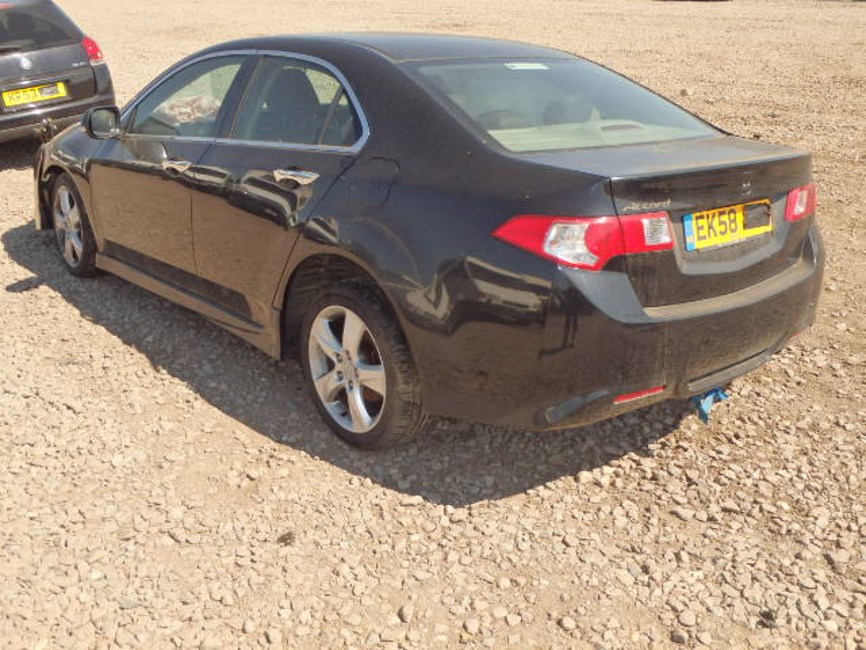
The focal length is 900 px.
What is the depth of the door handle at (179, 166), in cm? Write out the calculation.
Edges: (161, 166), (191, 166)
True size ≈ 12.9 cm
Apparent size = 191 − 161 = 30 px
Depth = focal length × true size / apparent size = 900 × 12.9 / 30 = 387.0 cm
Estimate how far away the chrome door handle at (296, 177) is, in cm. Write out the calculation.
Edges: (272, 173), (317, 180)
True size ≈ 16.1 cm
Apparent size = √((317 − 272)² + (180 − 173)²) = 46 px
Depth = focal length × true size / apparent size = 900 × 16.1 / 46 = 315.0 cm
